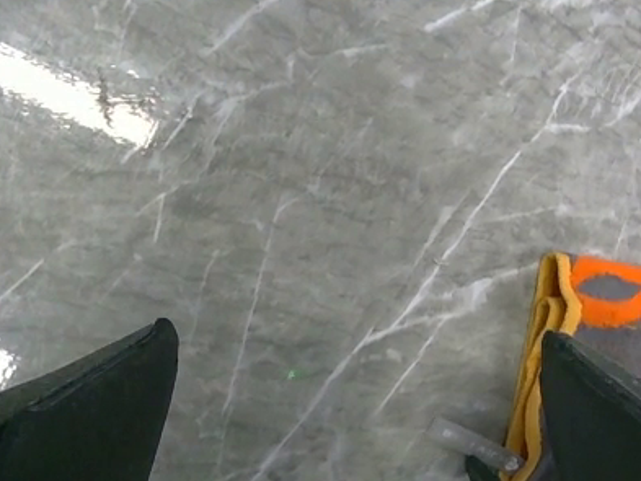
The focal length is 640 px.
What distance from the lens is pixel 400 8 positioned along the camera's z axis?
0.296 metres

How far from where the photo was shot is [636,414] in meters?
0.089

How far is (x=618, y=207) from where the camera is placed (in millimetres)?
348

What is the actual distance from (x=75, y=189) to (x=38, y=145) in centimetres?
2.1

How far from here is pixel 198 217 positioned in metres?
0.273

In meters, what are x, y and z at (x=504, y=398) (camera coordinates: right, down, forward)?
(0.098, 0.084, 0.330)

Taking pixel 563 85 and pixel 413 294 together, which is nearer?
pixel 413 294

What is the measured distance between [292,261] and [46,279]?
0.323 ft

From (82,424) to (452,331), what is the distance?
23.5 cm

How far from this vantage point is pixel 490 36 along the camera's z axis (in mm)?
313

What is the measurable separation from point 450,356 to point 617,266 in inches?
4.25

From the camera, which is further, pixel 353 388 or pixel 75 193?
pixel 353 388

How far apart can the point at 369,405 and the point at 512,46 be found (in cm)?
19.2

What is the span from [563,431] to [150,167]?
195 mm

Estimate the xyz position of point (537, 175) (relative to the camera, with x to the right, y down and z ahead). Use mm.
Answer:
(114, -34, 327)

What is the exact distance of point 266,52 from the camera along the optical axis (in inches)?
10.92

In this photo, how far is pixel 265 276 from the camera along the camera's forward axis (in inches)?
11.15

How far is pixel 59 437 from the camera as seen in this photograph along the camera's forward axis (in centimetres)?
10.0

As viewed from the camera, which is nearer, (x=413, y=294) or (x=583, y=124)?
(x=413, y=294)

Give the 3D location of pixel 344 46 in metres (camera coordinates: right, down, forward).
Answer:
(0.011, -0.086, 0.288)

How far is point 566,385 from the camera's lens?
0.403ft

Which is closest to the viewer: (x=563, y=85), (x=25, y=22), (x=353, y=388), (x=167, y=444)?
(x=25, y=22)

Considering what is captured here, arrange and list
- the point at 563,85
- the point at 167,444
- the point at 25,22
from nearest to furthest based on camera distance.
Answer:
the point at 25,22 < the point at 167,444 < the point at 563,85
